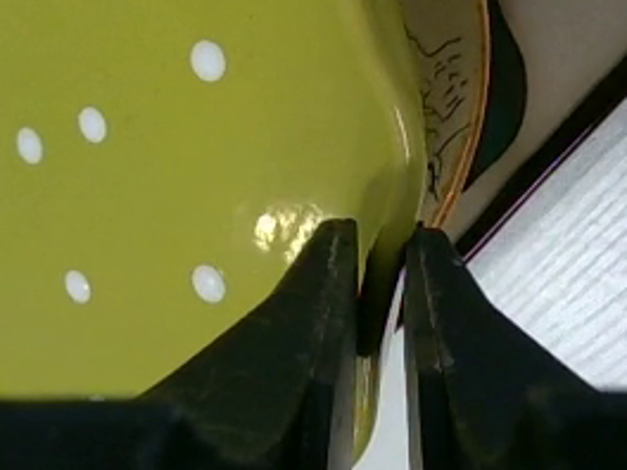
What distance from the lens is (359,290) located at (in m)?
0.141

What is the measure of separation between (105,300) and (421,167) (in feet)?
0.296

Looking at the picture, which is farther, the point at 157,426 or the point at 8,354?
the point at 8,354

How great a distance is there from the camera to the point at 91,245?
7.88 inches

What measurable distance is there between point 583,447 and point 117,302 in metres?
0.174

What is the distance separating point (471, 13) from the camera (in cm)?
15.8

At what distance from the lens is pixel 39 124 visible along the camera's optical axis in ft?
0.646

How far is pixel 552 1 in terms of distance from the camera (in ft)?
0.608

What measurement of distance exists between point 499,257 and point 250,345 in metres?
0.141

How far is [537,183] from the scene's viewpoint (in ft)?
0.674

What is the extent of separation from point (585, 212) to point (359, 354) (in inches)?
3.78

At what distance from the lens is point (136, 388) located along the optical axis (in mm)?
210

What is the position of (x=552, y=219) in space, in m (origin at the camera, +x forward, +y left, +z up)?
(0.218, -0.056, 0.004)

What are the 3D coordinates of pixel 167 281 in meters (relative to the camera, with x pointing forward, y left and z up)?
(0.191, 0.029, -0.009)

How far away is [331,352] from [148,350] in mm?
106

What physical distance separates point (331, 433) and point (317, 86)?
6.3cm

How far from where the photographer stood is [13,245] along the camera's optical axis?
0.214 metres

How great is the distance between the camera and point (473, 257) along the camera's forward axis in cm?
23.0

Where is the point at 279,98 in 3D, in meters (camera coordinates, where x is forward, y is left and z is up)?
(0.158, 0.006, 0.023)
